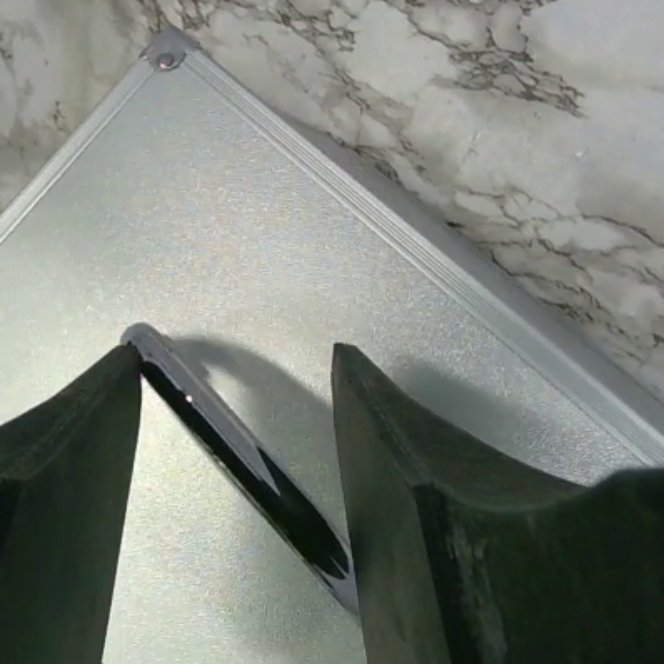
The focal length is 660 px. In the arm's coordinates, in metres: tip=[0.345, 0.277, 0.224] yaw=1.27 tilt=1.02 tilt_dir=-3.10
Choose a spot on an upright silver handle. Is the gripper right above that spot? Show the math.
Upright silver handle: pixel (227, 427)
Where the gripper would land: (304, 349)
Error right in the image: about -0.012 m
Error up in the image: about -0.019 m
Image right, in the arm's axes = (cos(yaw), sin(yaw)) = (cos(1.27), sin(1.27)) = (0.296, 0.955)
Image up, in the arm's axes = (-sin(yaw), cos(yaw)) = (-0.955, 0.296)
Move = error right * image right + error up * image up = -0.012 * (0.296, 0.955) + (-0.019) * (-0.955, 0.296) = (0.015, -0.017) m
New position = tip + move = (0.345, 0.277) + (0.015, -0.017) = (0.360, 0.260) m
Length of the move = sqrt(0.015^2 + (-0.017)^2) = 0.023 m
Lined up (within 0.02 m)? 0.023 >= 0.02, so no
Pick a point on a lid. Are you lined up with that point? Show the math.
Lid: pixel (227, 202)
Where the gripper would land: (304, 349)
Error right in the image: about -0.026 m
Error up in the image: about 0.043 m
Image right, in the arm's axes = (cos(yaw), sin(yaw)) = (cos(1.27), sin(1.27)) = (0.296, 0.955)
Image up, in the arm's axes = (-sin(yaw), cos(yaw)) = (-0.955, 0.296)
Move = error right * image right + error up * image up = -0.026 * (0.296, 0.955) + 0.043 * (-0.955, 0.296) = (-0.049, -0.012) m
New position = tip + move = (0.345, 0.277) + (-0.049, -0.012) = (0.296, 0.265) m
Length of the move = sqrt((-0.049)^2 + (-0.012)^2) = 0.050 m
Lined up (within 0.02 m)? 0.050 >= 0.02, so no
